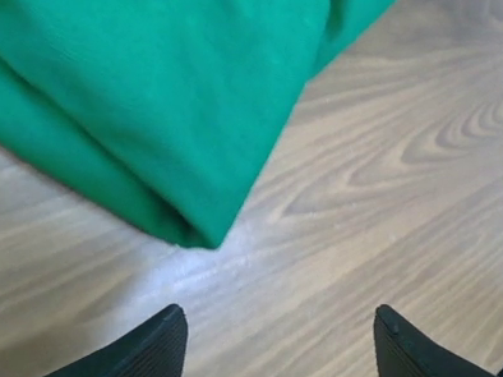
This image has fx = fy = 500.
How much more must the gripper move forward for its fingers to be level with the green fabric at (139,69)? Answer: I'd say 0.058m.
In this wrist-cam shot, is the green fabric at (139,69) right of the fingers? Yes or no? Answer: no
